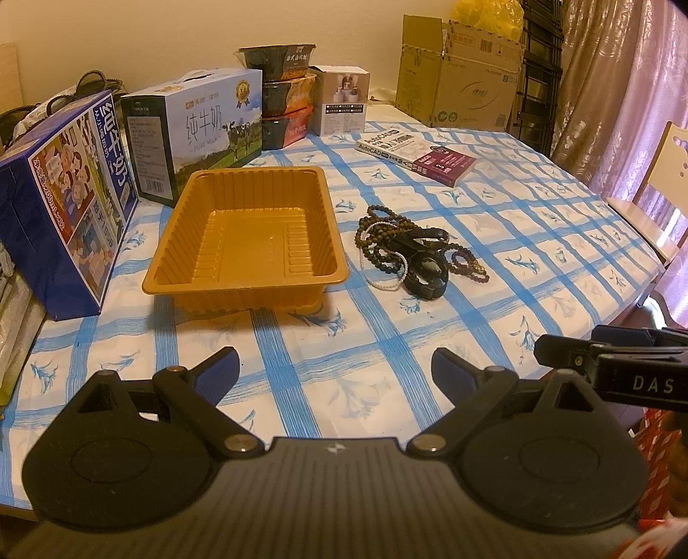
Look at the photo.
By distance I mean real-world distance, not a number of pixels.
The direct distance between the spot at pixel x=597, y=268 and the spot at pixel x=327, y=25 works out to 128.8 cm.
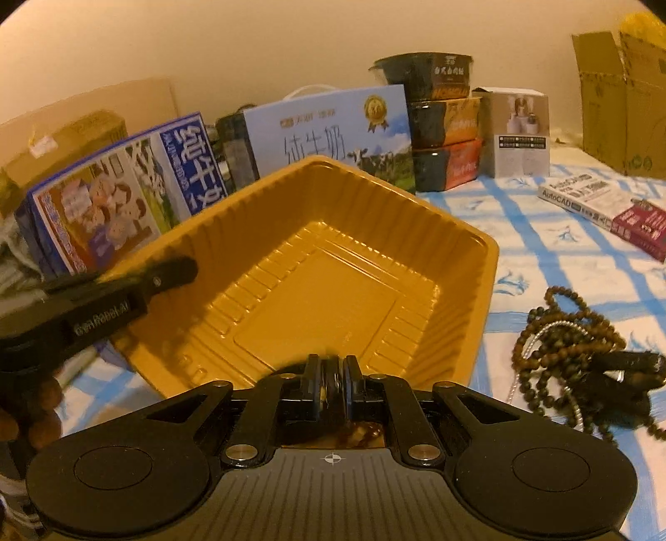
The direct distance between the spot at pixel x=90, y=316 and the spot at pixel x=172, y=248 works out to 8.7 cm.
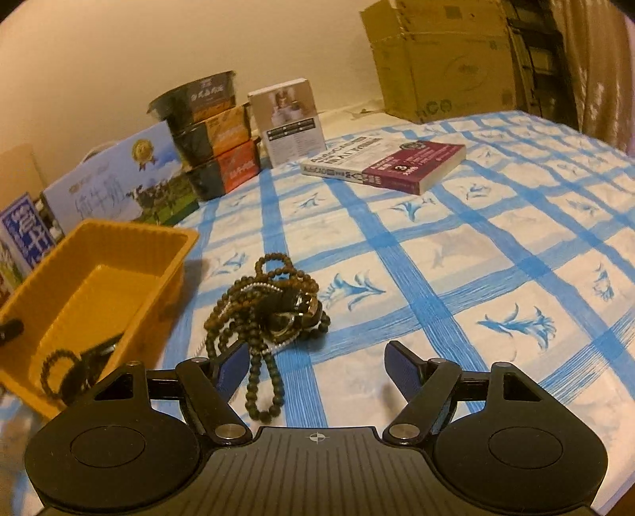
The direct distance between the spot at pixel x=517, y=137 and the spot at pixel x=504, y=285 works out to 52.6 cm.
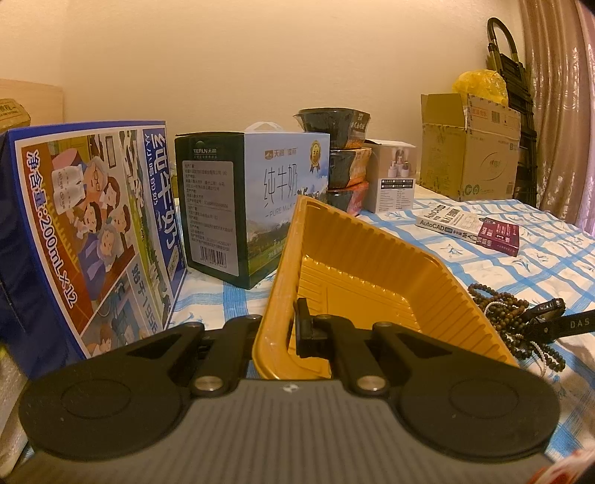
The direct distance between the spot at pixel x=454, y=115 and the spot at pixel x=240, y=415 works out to 106.9 cm.
